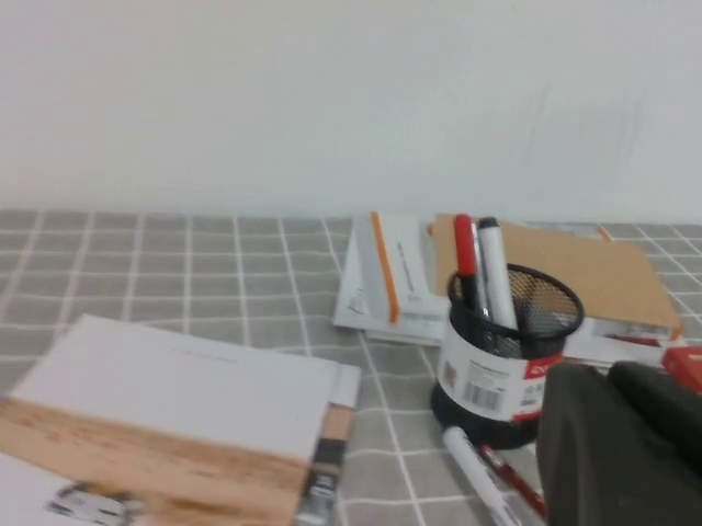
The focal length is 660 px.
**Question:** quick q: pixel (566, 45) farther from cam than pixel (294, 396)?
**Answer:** yes

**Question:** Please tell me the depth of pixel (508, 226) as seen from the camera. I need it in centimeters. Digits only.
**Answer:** 70.2

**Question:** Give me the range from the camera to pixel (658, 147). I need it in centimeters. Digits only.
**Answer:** 77.0

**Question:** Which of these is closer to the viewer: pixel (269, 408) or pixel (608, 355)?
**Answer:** pixel (269, 408)

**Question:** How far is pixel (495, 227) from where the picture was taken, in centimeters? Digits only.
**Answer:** 46.5

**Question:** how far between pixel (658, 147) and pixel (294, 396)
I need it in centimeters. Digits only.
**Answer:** 54.0

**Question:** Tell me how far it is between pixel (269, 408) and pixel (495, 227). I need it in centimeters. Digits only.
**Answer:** 20.6

